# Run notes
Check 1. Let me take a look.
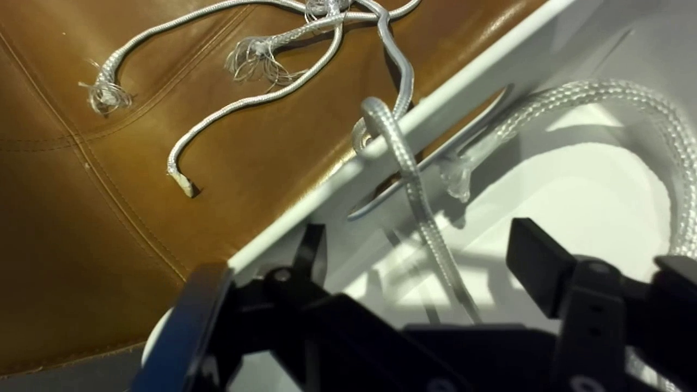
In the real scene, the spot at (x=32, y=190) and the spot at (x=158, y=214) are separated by 3.4 inches, point to point.
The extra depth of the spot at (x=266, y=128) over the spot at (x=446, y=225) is 2.2 inches.
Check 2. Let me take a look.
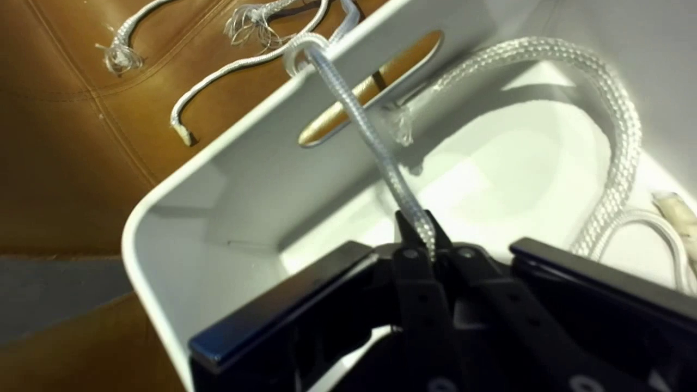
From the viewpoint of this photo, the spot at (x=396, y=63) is 9.0 inches away.
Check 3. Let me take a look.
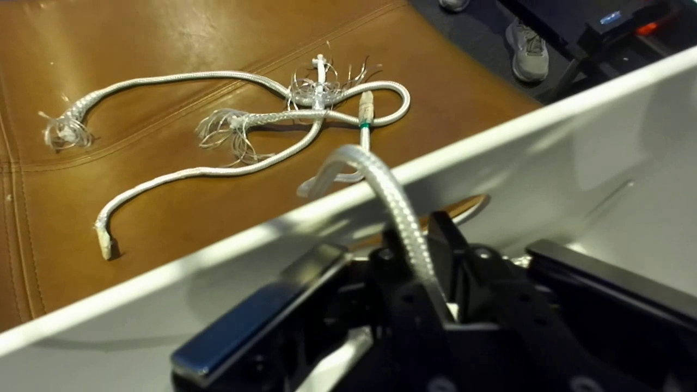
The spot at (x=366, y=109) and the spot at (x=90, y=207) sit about 9.5 inches from each other.
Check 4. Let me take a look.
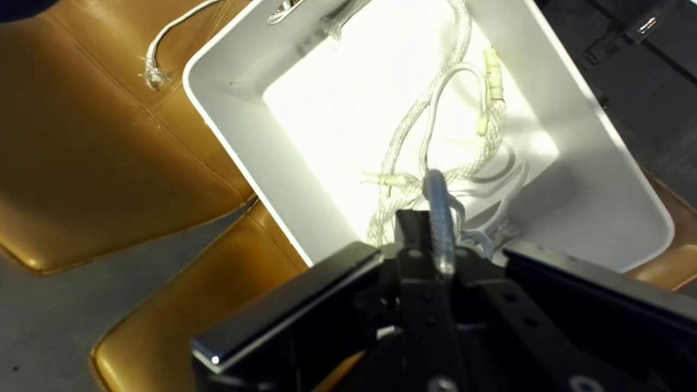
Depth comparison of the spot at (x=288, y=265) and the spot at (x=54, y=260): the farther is the spot at (x=288, y=265).
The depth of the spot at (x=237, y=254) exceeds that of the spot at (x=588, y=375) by 17.6 inches.
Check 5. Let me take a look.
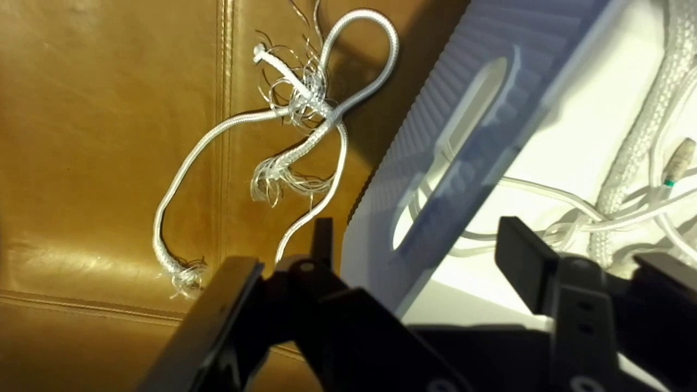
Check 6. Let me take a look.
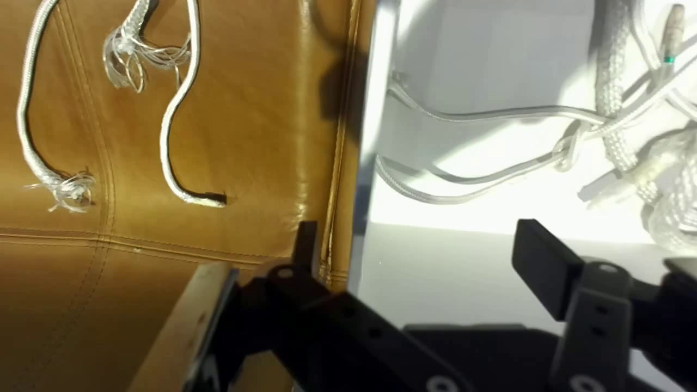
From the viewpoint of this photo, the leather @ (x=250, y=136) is 12.8 inches away.
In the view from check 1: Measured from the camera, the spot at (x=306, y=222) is 5.9 inches away.
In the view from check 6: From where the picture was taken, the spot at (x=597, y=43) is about 10.5 inches away.
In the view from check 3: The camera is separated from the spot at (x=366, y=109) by 13.4 inches.
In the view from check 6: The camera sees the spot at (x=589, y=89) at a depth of 11.2 inches.
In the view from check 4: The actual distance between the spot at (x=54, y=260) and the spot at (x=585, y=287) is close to 15.9 inches.
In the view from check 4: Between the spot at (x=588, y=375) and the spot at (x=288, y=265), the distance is 19.7 inches.
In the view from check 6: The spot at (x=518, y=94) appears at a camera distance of 11.4 inches.
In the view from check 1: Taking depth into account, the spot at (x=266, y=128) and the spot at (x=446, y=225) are 6.8 inches apart.
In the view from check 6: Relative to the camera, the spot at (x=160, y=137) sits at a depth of 13.1 inches.
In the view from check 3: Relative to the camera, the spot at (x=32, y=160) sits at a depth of 13.4 inches.
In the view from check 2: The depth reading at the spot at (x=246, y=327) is 3.6 inches.
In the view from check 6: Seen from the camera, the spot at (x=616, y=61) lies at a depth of 10.6 inches.
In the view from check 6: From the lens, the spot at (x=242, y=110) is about 12.4 inches away.
